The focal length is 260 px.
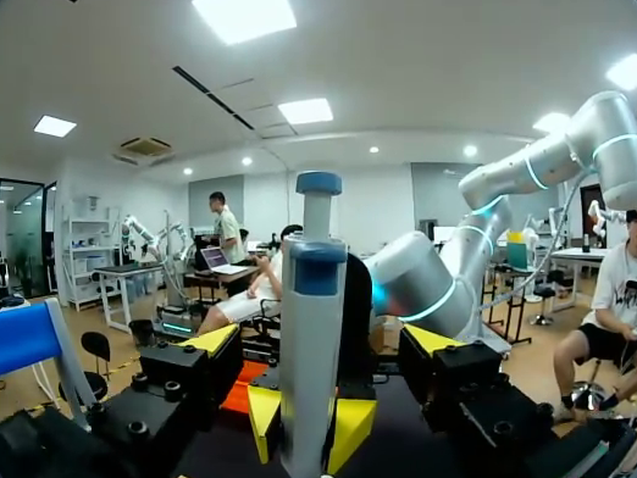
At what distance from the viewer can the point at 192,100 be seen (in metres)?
2.333

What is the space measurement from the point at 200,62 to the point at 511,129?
14.040ft

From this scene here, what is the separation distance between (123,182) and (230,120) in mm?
3032

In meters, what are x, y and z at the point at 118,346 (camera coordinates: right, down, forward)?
(-2.048, 1.128, 1.906)

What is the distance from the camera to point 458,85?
7.079 feet

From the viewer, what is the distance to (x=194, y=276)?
2256 mm

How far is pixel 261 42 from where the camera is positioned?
5.219 feet

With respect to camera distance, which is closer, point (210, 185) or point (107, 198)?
point (107, 198)

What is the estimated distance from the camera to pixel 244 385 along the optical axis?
391mm

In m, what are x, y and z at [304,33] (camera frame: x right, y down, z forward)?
(-0.108, -1.583, 1.532)

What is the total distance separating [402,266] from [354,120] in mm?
3407

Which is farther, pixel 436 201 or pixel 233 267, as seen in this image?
pixel 436 201

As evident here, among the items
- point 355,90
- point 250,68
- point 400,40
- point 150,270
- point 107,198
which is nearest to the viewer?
point 400,40

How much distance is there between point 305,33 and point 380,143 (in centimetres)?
264.9

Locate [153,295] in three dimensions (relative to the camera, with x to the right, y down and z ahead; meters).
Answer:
(-3.155, 1.104, 4.149)

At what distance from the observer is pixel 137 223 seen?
2244mm

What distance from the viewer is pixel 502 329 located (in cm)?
215.6

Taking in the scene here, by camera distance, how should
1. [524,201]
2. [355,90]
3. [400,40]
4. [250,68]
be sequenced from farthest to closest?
[524,201], [355,90], [250,68], [400,40]

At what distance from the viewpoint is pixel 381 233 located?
5.156 m

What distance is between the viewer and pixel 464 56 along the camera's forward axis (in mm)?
1636

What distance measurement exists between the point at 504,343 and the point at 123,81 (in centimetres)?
424.5

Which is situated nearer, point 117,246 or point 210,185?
point 117,246

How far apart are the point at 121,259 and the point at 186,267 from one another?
2.215 meters
